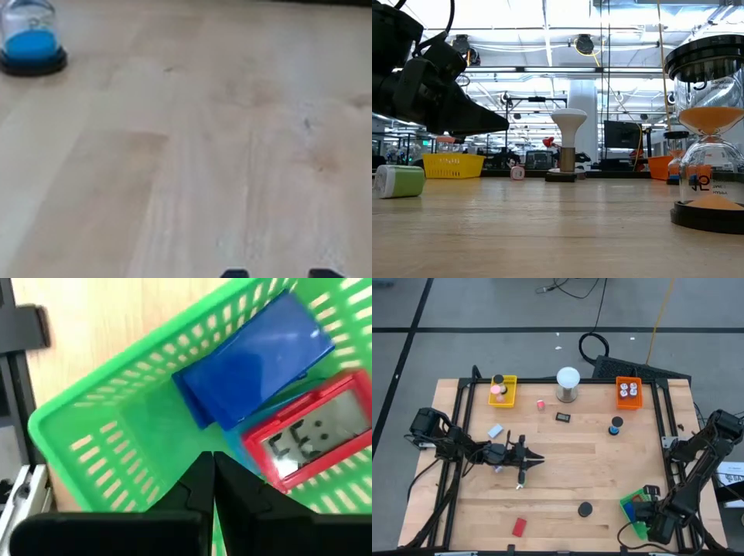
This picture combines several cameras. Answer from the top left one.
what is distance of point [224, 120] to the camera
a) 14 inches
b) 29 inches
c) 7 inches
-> a)
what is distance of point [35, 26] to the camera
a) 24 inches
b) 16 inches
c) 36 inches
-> b)
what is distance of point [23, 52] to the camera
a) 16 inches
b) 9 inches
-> a)
